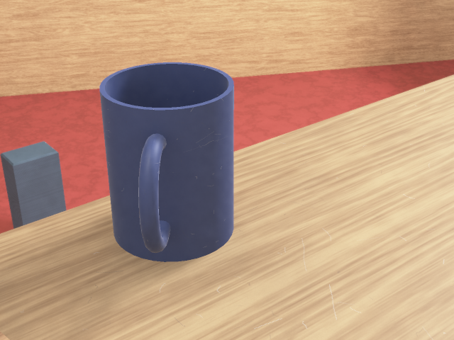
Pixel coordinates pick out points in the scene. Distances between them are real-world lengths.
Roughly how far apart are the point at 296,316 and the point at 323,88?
248.5 cm

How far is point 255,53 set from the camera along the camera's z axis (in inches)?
112.53

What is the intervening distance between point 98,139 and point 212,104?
2032mm

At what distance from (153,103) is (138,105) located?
0.010m

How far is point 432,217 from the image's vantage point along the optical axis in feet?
1.422

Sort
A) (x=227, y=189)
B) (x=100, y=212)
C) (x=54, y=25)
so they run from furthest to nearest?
(x=54, y=25) → (x=100, y=212) → (x=227, y=189)

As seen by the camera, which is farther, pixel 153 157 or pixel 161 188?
pixel 161 188

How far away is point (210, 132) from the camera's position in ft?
1.188

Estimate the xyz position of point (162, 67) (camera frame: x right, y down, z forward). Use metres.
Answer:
(-0.040, -0.063, 0.411)

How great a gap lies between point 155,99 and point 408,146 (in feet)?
0.716

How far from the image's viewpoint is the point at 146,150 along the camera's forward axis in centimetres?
33.5

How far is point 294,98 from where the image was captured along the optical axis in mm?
2674

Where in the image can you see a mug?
(183, 161)

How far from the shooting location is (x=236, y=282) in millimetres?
374

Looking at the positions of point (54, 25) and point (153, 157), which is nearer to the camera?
point (153, 157)

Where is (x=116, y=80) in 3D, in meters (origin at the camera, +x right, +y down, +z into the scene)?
(-0.066, -0.053, 0.395)

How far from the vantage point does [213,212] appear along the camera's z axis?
1.270 ft

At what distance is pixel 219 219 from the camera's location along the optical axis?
15.52 inches
